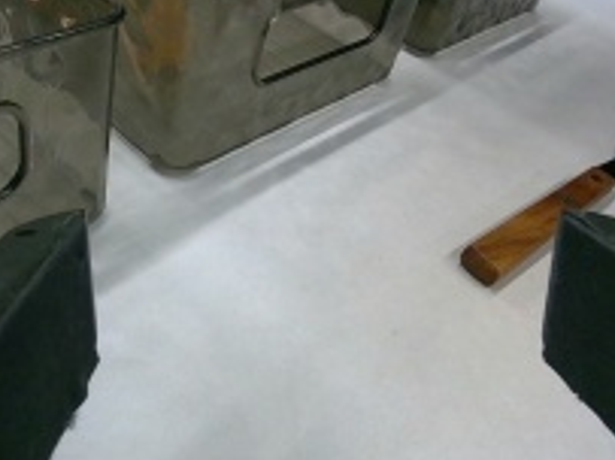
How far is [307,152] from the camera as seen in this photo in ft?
0.910

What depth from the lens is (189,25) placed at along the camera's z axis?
201 millimetres

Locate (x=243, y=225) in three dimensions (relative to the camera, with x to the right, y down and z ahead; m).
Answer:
(-0.023, -0.002, 0.237)

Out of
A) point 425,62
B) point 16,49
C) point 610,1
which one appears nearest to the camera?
point 16,49

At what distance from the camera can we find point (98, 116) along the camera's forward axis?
188mm

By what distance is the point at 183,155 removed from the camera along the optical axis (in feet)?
0.787

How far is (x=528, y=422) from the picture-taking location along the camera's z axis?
0.207 meters

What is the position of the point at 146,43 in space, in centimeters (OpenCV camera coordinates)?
(-5.4, -6.3, 21.7)

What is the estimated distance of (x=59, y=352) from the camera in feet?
0.279

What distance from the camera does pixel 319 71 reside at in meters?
0.276

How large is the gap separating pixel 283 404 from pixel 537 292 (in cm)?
11.4

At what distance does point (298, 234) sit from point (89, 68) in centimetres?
9.9

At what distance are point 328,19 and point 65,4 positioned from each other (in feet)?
0.625

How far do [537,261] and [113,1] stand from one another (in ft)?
0.603

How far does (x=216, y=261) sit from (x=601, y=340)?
0.488 feet

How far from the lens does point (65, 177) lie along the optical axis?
19.2 cm

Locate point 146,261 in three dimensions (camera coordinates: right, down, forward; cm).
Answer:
(-5.3, 1.0, 21.4)

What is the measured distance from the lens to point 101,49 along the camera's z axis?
17.3 cm

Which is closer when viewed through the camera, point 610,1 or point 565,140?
point 565,140

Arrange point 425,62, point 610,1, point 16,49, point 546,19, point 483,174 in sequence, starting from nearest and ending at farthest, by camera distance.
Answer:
1. point 16,49
2. point 483,174
3. point 425,62
4. point 546,19
5. point 610,1

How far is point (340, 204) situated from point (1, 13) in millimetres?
140

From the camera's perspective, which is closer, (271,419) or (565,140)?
(271,419)

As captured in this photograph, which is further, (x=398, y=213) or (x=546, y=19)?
(x=546, y=19)
